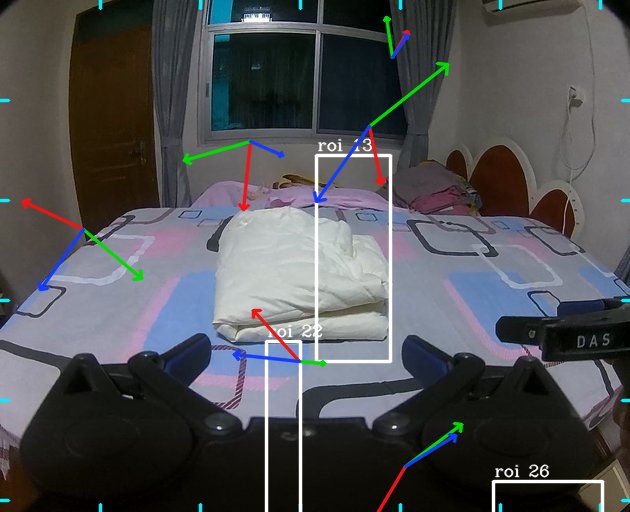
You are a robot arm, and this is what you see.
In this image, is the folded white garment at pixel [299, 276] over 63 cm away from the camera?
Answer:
Nope
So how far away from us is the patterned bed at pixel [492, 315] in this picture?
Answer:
47.5 cm or so.
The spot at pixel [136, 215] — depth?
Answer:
82.0 cm, roughly.
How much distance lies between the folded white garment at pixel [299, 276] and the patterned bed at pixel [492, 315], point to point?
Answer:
My estimate is 37.9 cm.
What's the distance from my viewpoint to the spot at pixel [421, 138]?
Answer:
The depth is 206.6 cm.
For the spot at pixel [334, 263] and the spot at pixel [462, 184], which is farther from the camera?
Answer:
It's the spot at pixel [462, 184].
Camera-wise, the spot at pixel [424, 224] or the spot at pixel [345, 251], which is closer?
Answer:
The spot at pixel [345, 251] is in front.
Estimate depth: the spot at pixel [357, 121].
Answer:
I'd say 206.4 cm.
